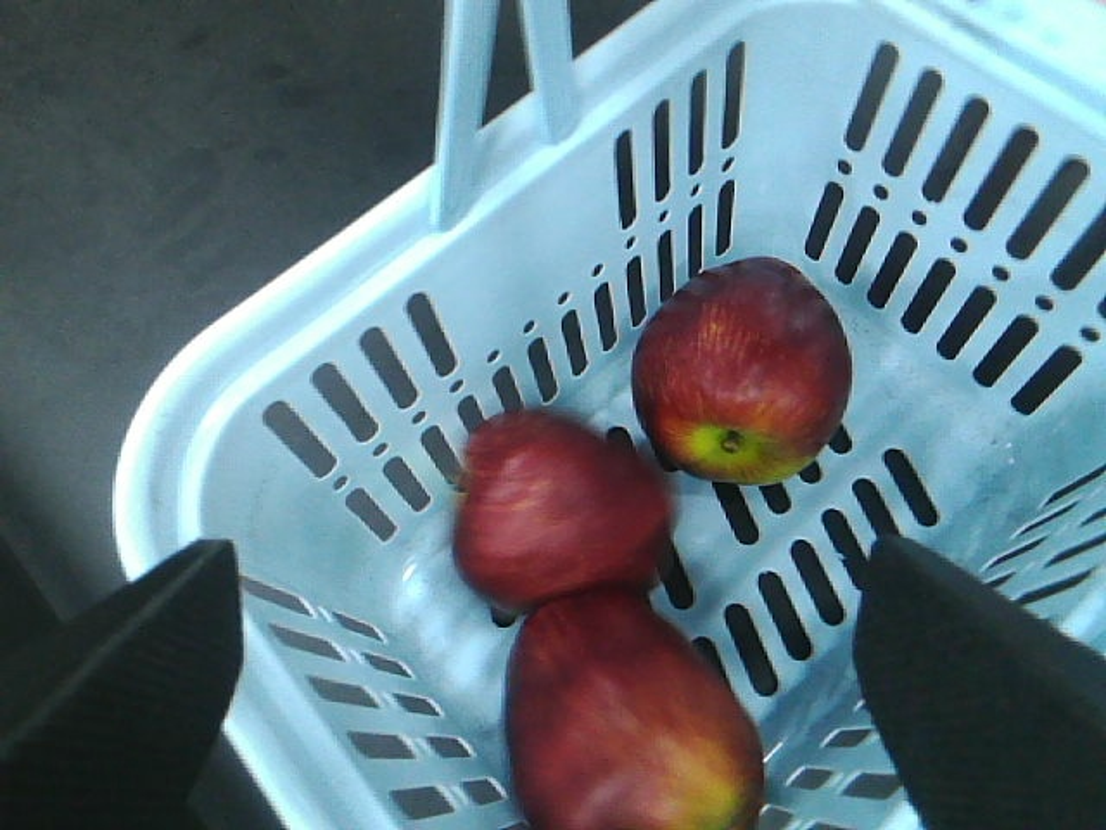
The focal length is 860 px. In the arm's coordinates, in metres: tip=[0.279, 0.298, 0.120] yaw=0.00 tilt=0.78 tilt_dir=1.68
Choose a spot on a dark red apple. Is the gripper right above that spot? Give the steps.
Dark red apple: at (628, 734)
Spot straight below the gripper: (588, 678)
Offset right in the image ≈ 0.011 m
Offset up in the image ≈ -0.014 m
Image right, in the arm's axes = (cos(yaw), sin(yaw)) = (cos(0.00), sin(0.00)) = (1.000, 0.000)
Image up, in the arm's axes = (-sin(yaw), cos(yaw)) = (0.000, 1.000)
Move = offset right * image right + offset up * image up = 0.011 * (1.000, 0.000) + (-0.014) * (0.000, 1.000) = (0.011, -0.014) m
New position = tip + move = (0.279, 0.298) + (0.011, -0.014) = (0.290, 0.284) m
Length of the move = sqrt(0.011^2 + (-0.014)^2) = 0.018 m
Lined up (within 0.02 m)? 0.018 < 0.02, so yes
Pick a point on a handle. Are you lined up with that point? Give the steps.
Handle: at (458, 78)
Spot straight below the gripper: (588, 678)
Offset right in the image ≈ -0.023 m
Offset up in the image ≈ 0.110 m
Image right, in the arm's axes = (cos(yaw), sin(yaw)) = (cos(0.00), sin(0.00)) = (1.000, 0.000)
Image up, in the arm's axes = (-sin(yaw), cos(yaw)) = (0.000, 1.000)
Move = offset right * image right + offset up * image up = -0.023 * (1.000, 0.000) + 0.110 * (0.000, 1.000) = (-0.023, 0.110) m
New position = tip + move = (0.279, 0.298) + (-0.023, 0.110) = (0.256, 0.408) m
Length of the move = sqrt((-0.023)^2 + 0.110^2) = 0.112 m
Lined up (within 0.02 m)? 0.112 >= 0.02, so no
